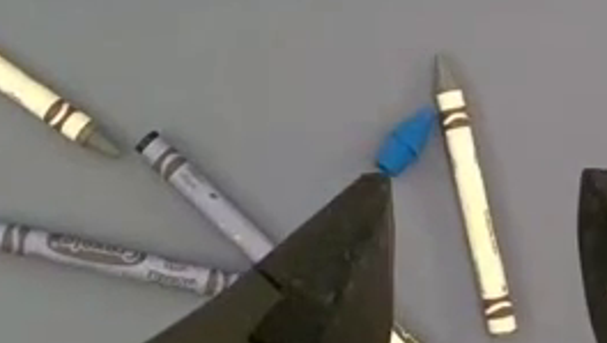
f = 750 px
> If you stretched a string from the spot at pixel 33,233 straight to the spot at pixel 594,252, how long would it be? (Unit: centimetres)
About 18cm.
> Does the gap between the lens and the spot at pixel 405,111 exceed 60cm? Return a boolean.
False
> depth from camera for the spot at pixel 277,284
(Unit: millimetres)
About 74mm.
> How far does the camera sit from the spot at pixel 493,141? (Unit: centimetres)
About 24cm.
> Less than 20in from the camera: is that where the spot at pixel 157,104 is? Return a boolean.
True
